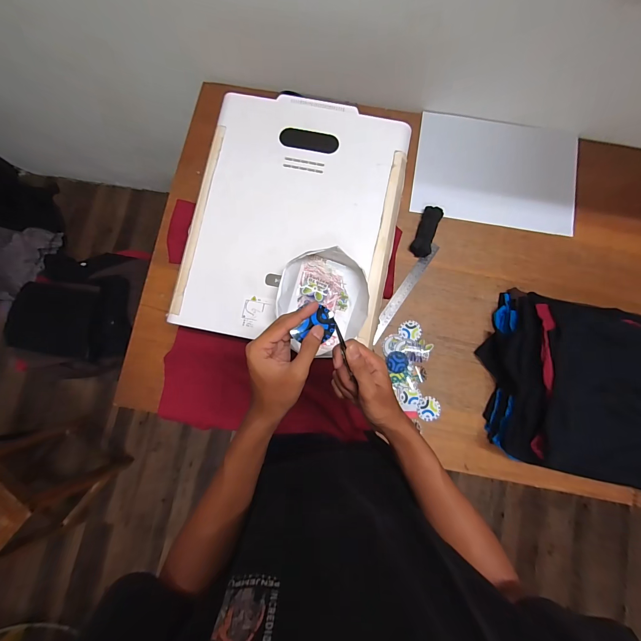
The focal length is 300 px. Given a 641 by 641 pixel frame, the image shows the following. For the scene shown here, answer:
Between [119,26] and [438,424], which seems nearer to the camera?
[438,424]

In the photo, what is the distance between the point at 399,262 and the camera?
0.769 metres

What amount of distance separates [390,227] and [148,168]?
1.580 meters

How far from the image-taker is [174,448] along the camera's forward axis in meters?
1.416

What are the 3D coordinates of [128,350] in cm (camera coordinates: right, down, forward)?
(-46.7, 7.4, 73.9)

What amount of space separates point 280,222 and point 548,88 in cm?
76.1

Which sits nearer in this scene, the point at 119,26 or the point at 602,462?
the point at 602,462

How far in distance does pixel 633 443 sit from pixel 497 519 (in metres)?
1.052

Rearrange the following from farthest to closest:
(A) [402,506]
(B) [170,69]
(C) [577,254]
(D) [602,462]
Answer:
1. (B) [170,69]
2. (C) [577,254]
3. (D) [602,462]
4. (A) [402,506]

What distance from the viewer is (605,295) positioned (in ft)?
2.458

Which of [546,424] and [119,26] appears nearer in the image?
[546,424]

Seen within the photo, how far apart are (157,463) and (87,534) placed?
44.5 cm

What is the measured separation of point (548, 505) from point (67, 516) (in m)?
2.160

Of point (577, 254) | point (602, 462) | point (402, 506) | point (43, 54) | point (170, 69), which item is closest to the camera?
point (402, 506)

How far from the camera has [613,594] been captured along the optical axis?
1390 millimetres

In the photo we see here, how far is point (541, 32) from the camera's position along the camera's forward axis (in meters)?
0.699

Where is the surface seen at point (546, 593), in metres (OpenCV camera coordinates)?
(1.030, 1.243, 1.381)

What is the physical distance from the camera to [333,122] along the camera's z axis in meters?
0.628

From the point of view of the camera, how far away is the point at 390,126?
62.3cm

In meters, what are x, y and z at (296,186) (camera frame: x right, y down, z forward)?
(-0.050, -0.275, 0.623)

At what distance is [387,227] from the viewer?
605 mm

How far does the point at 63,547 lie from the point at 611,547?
8.325 feet

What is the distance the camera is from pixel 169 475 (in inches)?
54.79
